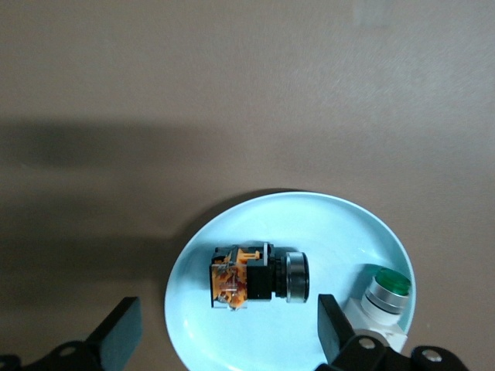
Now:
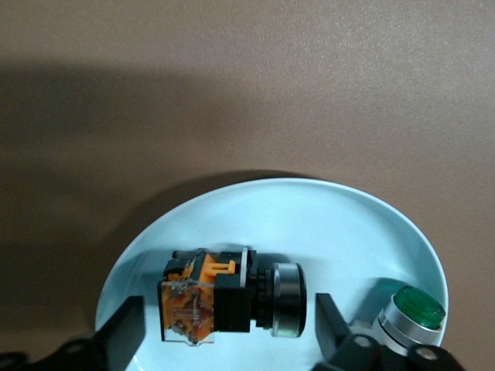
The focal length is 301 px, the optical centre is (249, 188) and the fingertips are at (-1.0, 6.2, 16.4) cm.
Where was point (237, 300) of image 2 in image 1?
[262, 275]
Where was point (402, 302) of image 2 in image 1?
[381, 279]
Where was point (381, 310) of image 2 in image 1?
[367, 287]
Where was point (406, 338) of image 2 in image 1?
[384, 303]
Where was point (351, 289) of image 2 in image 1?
[343, 272]
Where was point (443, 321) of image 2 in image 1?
[410, 289]
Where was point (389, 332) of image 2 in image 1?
[372, 301]
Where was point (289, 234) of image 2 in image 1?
[297, 233]
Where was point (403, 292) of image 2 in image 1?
[381, 272]
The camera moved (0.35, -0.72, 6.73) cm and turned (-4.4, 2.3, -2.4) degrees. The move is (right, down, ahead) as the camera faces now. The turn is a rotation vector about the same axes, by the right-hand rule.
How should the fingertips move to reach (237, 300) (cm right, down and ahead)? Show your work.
In image 1: (262, 275)
Lens distortion: small
With the camera's turn undone = (262, 275) rotated by (4.4, -2.3, 2.4) degrees = (247, 251)
Shift in y = 251 − 300 = -49 px
Pixels from centre = 251 − 188 = 63 px
Depth = (focal length × move down − pixels from centre × move ahead) ÷ shift = (301 × (-0.72) − 63 × 6.73) ÷ (-49) = (-216.72 − 423.99) ÷ (-49) = -640.71 ÷ (-49) = 13.1 cm
Right of the camera = (x − centre x) × depth ÷ focal length = (237 − 249) × 13.1 ÷ 301 = -0.5 cm
Down from the camera = (y − centre y) × depth ÷ focal length = (300 − 188) × 13.1 ÷ 301 = 4.9 cm
Offset = (right, down, depth) − fingertips = (-0.5, 4.9, 13.1) − (-1.0, 6.2, 16.4) = (0.5, -1.3, -3.3) cm
Would the fingertips close on that exact spot? maybe
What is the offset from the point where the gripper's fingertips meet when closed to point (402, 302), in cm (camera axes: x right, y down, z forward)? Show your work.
In image 1: (381, 279)
Lens distortion: small
With the camera's turn undone = (381, 279) rotated by (4.4, -2.3, 2.4) degrees = (361, 258)
Shift in y = 258 − 302 = -44 px
Pixels from centre = 258 − 188 = 70 px
Depth = (focal length × move down − pixels from centre × move ahead) ÷ shift = (301 × (-0.72) − 70 × 6.73) ÷ (-44) = (-216.72 − 471.1) ÷ (-44) = -687.82 ÷ (-44) = 15.6 cm
Right of the camera = (x − centre x) × depth ÷ focal length = (402 − 249) × 15.6 ÷ 301 = 7.9 cm
Down from the camera = (y − centre y) × depth ÷ focal length = (302 − 188) × 15.6 ÷ 301 = 5.9 cm
Offset = (right, down, depth) − fingertips = (7.9, 5.9, 15.6) − (-1.0, 6.2, 16.4) = (8.9, -0.3, -0.8) cm
Would the fingertips close on that exact spot? no
